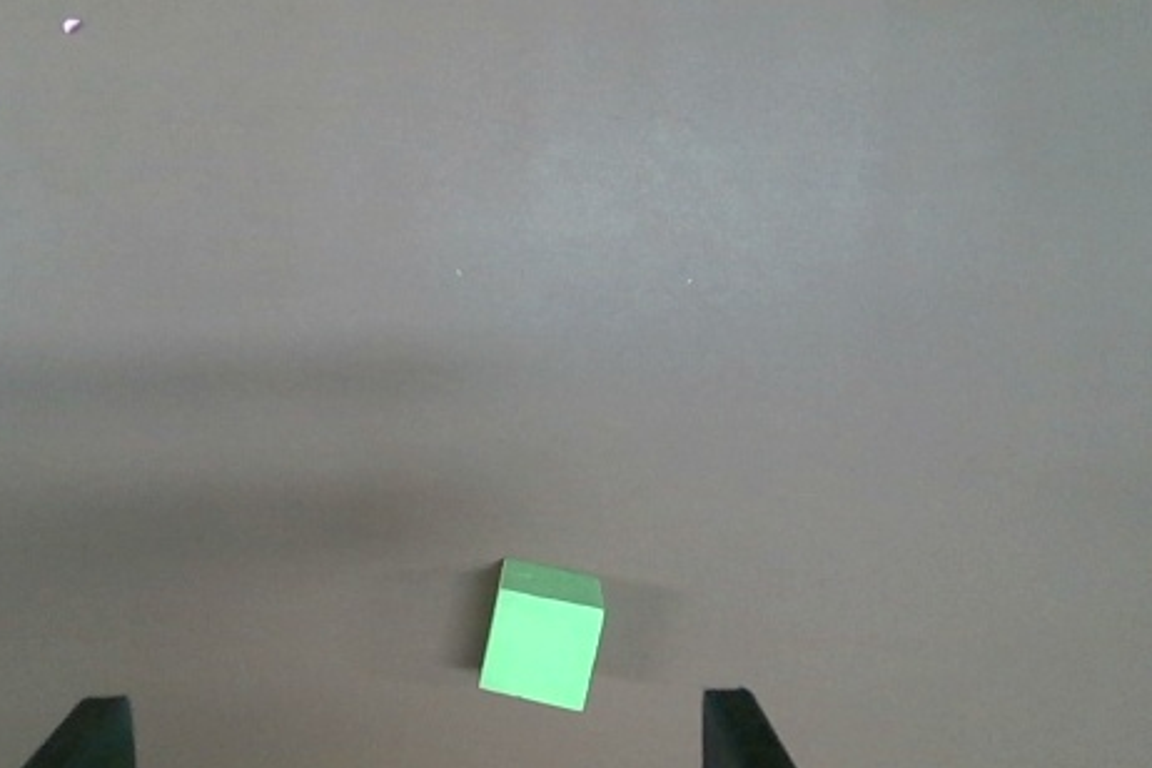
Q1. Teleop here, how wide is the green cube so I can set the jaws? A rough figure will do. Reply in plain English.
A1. About 2 inches across.

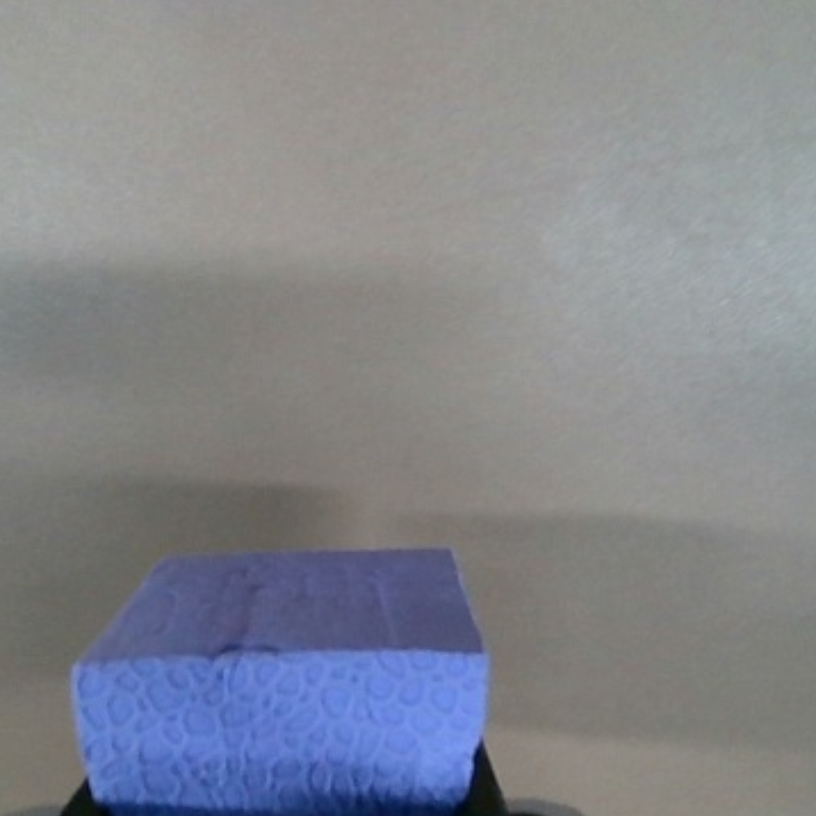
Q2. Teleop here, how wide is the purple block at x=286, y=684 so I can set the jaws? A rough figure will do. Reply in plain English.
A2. About 2 inches across.

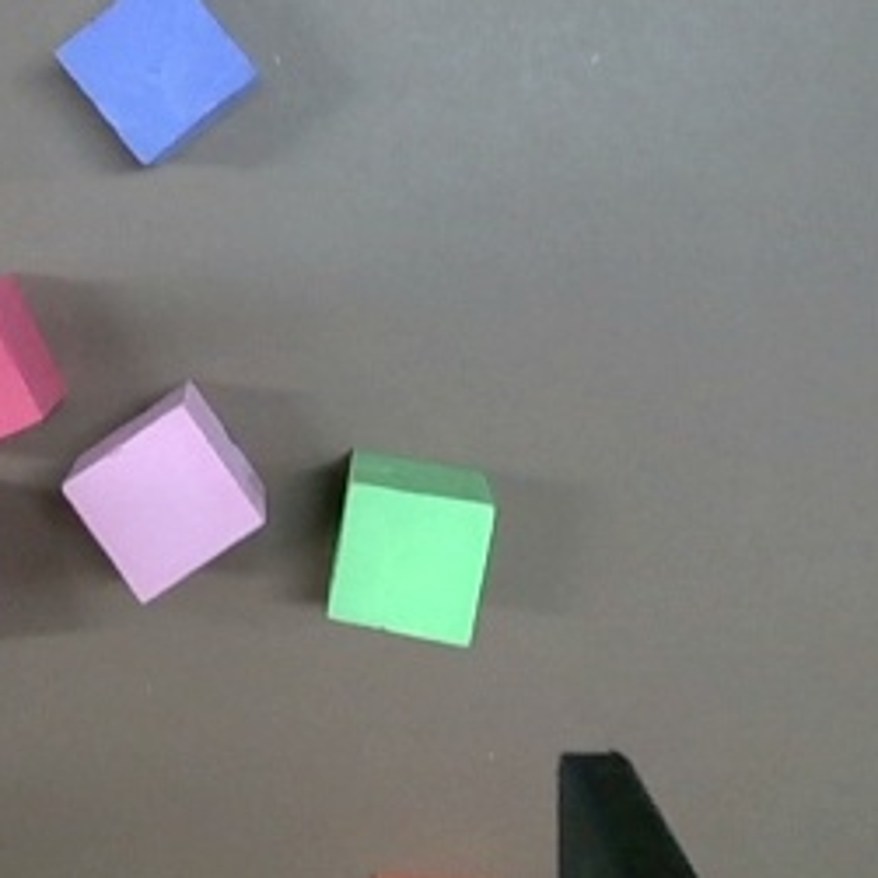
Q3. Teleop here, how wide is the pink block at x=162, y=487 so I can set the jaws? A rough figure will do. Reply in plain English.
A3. About 3 inches across.

